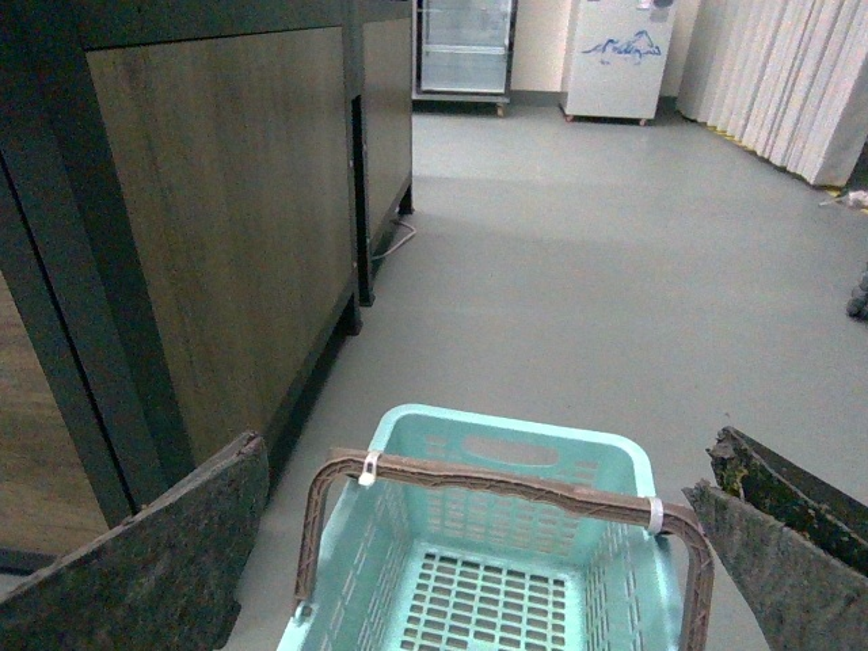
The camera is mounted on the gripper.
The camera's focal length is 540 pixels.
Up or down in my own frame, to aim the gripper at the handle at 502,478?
For pointing at the handle at 502,478, the required vertical shift in the gripper's frame is down.

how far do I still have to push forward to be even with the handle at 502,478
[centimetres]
The approach depth from the fingertips to the handle at 502,478 is about 19.2 centimetres.

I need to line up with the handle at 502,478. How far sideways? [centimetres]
The side offset from the fingertips to the handle at 502,478 works out to 3.7 centimetres right.

